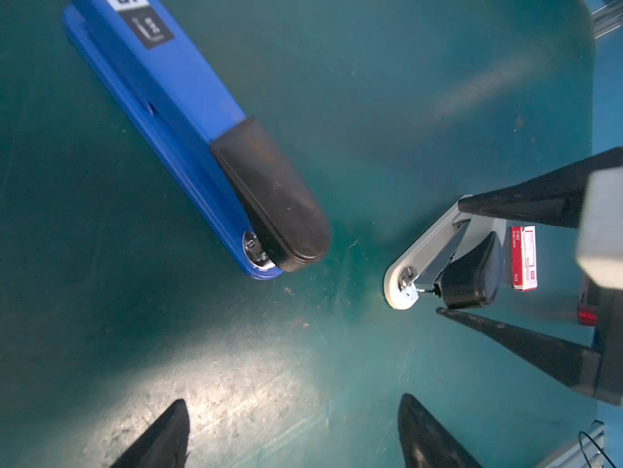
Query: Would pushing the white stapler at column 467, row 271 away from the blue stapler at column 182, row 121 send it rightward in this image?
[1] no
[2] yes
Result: 2
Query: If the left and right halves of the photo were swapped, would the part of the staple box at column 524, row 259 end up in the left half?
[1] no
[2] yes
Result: 2
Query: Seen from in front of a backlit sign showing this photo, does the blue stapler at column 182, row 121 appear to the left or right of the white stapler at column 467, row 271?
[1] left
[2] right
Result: 1
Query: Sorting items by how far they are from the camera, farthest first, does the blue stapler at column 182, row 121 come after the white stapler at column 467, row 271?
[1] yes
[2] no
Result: 1
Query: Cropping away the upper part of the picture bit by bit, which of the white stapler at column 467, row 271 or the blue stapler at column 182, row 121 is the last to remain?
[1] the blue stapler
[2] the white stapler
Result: 2
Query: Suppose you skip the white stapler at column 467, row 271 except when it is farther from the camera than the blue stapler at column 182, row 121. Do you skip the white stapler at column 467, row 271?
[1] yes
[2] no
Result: 2
